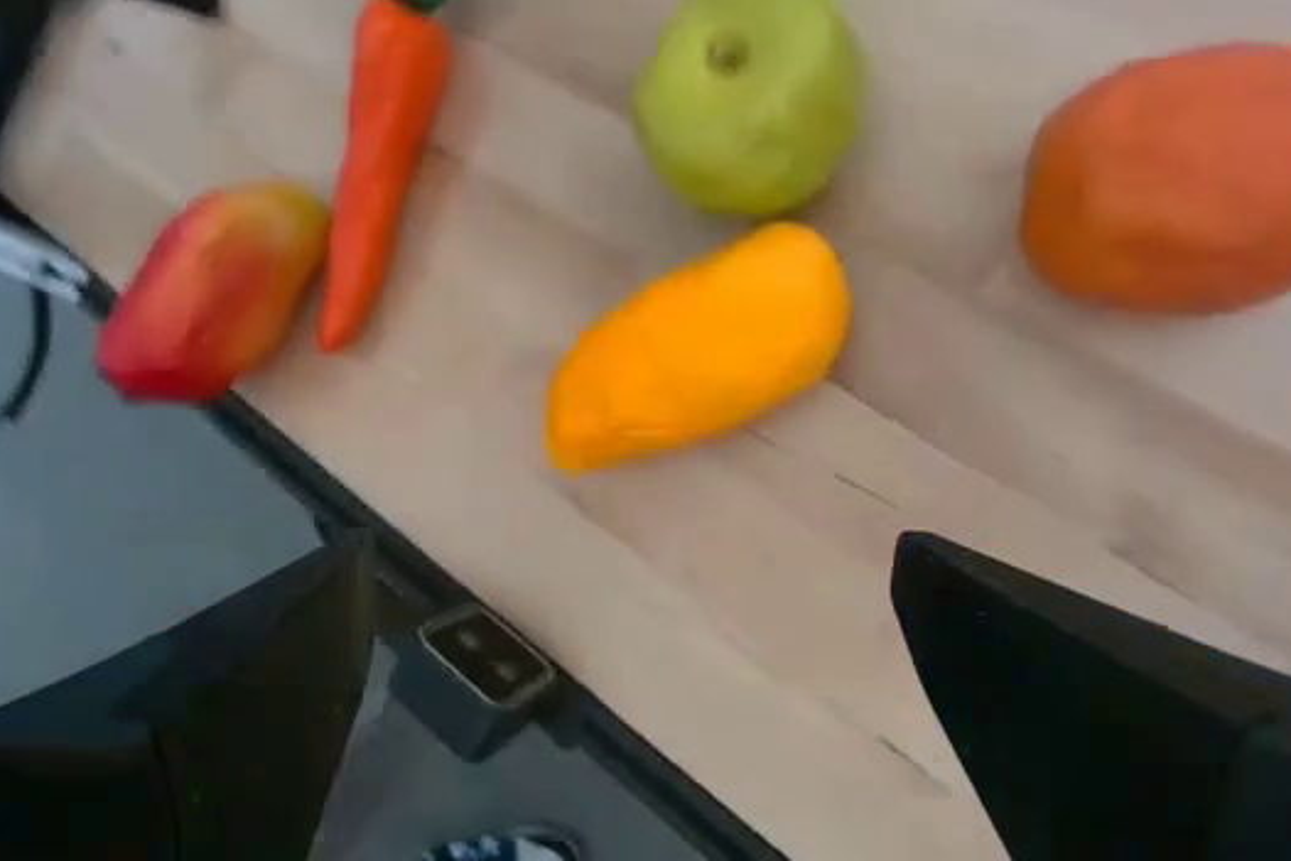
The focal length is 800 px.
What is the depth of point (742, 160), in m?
0.240
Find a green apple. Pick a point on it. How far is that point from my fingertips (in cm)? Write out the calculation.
Where the fingertips would meet: at (649, 561), depth ≈ 10.9 cm
Green apple: at (752, 79), depth ≈ 23.5 cm
Forward = object depth - fingertip depth = 23.5 - 10.9 = 12.6 cm
Right of the fingertips ≈ 4.3 cm
Down from the fingertips ≈ -12.1 cm
Distance = √(forward² + right² + down²) = √(12.6² + 4.3² + (-12.1)²) = 18.0 cm
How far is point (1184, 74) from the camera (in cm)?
19.1
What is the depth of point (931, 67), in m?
0.271
